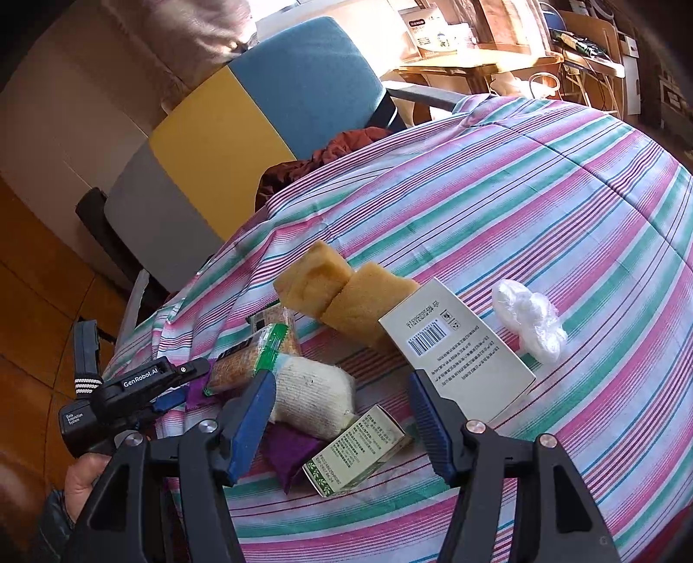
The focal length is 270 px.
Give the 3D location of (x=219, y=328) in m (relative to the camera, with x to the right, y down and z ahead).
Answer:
(-0.166, 0.034, 0.338)

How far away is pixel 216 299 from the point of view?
374 millimetres

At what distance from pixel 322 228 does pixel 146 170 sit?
32.40 inches

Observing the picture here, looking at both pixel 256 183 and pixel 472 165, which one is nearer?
pixel 472 165

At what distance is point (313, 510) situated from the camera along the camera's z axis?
164 millimetres

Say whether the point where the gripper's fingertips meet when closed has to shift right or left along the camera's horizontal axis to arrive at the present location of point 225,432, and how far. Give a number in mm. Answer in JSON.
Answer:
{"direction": "left", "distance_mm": 38}

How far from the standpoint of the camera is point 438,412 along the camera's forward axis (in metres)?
0.083

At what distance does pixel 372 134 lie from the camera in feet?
1.947

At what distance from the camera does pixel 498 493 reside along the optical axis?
45 millimetres

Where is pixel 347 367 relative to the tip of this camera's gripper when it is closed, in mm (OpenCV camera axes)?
(4, 19, 96)

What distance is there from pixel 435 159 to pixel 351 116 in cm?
53.7

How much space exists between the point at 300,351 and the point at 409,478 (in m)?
0.150

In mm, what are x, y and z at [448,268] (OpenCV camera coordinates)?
(98, -32, 228)

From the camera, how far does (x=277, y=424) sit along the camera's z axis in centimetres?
18.8

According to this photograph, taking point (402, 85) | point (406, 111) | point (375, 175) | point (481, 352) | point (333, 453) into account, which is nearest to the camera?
point (481, 352)

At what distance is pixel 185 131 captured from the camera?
24.44 inches

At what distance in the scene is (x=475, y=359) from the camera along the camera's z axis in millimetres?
131

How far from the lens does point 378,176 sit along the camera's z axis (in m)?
0.348

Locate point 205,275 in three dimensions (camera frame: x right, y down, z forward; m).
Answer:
(-0.213, -0.043, 0.378)

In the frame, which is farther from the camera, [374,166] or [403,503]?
[374,166]

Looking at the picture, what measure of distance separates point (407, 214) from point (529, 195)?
0.479 ft

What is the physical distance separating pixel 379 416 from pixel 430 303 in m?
0.080

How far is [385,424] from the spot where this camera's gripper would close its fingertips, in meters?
0.055

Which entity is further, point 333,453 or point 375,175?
point 375,175

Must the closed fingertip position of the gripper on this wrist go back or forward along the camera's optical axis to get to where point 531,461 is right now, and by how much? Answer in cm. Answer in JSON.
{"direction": "back", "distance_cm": 7.2}

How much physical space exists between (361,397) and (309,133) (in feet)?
2.579

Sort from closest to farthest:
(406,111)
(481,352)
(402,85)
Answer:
(481,352) → (402,85) → (406,111)
